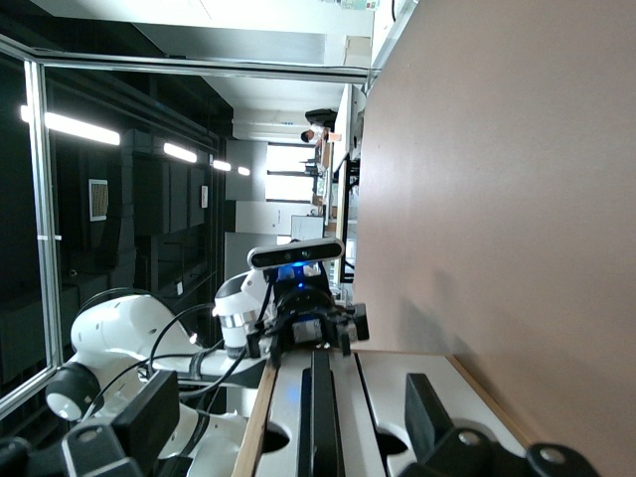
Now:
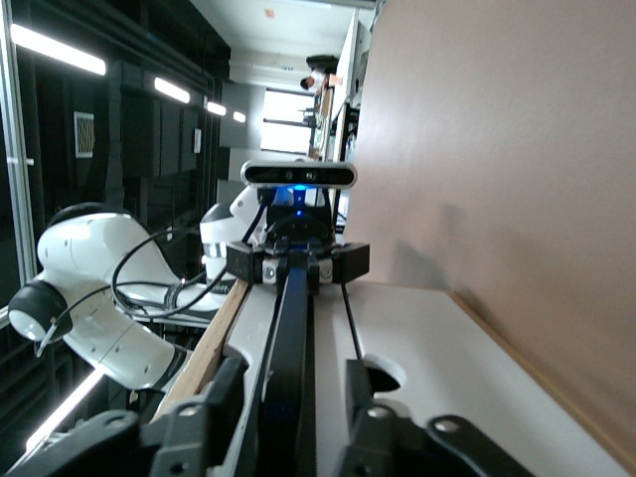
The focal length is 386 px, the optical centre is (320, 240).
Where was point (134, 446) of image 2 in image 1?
on the gripper
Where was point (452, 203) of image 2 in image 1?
[445, 272]
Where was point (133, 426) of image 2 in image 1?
on the gripper
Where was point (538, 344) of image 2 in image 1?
[518, 402]
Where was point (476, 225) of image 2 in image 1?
[465, 294]
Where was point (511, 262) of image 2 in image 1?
[493, 331]
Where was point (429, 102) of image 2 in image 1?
[419, 179]
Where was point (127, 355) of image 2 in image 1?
hidden
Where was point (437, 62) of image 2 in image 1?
[423, 145]
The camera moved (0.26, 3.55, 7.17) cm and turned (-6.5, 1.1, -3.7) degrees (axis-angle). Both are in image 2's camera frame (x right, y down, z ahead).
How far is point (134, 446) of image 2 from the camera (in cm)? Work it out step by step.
Same point in image 1: it moves with the camera, so can't triangulate
Estimated depth ~ 10.7 cm
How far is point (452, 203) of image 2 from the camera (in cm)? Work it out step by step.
Same point in image 1: (445, 272)
Lens distortion: small
With the camera's turn undone = (445, 272) rotated by (6.5, -1.1, 3.7) degrees = (435, 236)
Shift in y = 236 - 203 = 33 px
Pixels from centre = 236 - 240 = -4 px
Depth = (focal length * move down - pixels from centre * move ahead) / shift = (386 * 3.55 - (-4) * 7.17) / 33 = (1370.3 - (-28.68)) / 33 = 1398.98 / 33 = 42.4 cm
